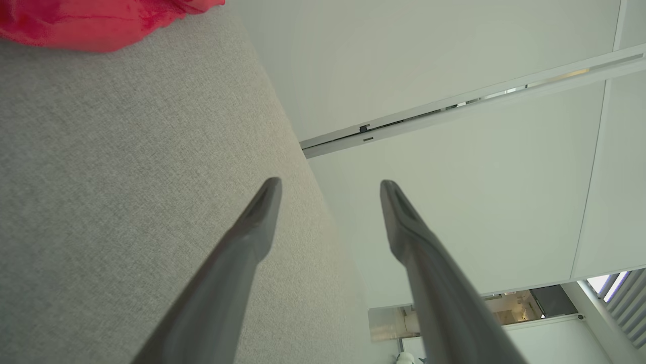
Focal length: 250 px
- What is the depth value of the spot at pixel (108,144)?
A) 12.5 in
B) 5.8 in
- B
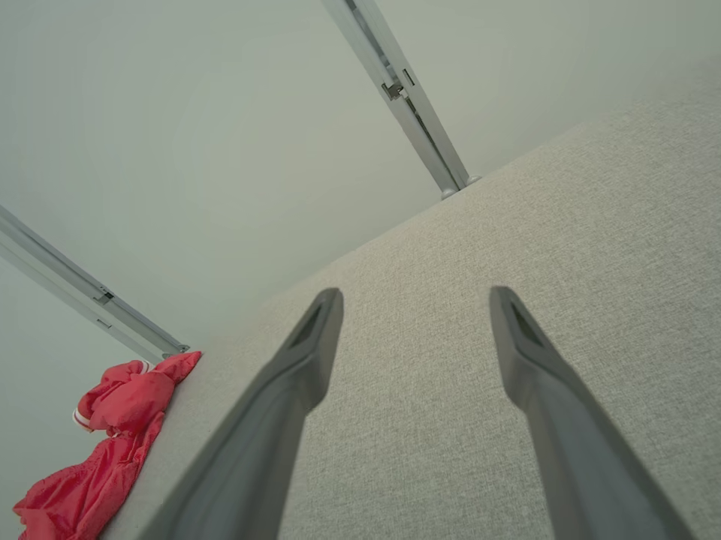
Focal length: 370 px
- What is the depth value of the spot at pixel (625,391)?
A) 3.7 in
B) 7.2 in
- B
